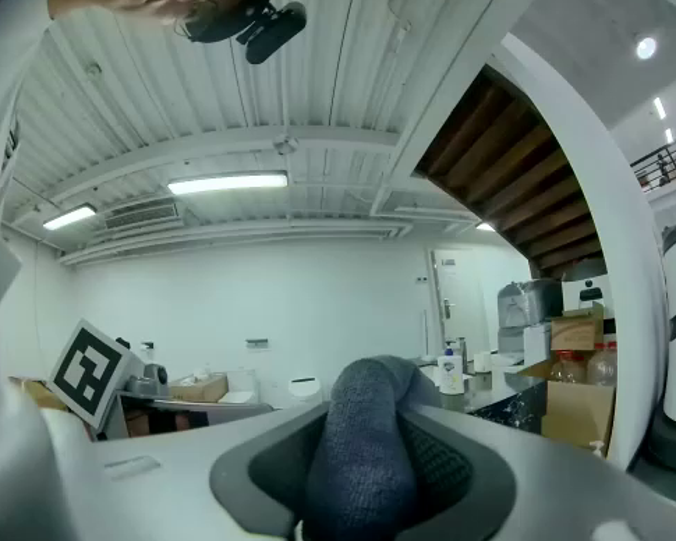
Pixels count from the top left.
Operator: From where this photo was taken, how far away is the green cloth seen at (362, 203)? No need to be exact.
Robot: I don't see a green cloth.
Operator: At what distance from the camera does the soap dispenser seen at (450, 367) appear? No need to be exact.
Robot: Somewhere near 0.6 m.
Operator: Point to the cloth.
Robot: (370, 471)
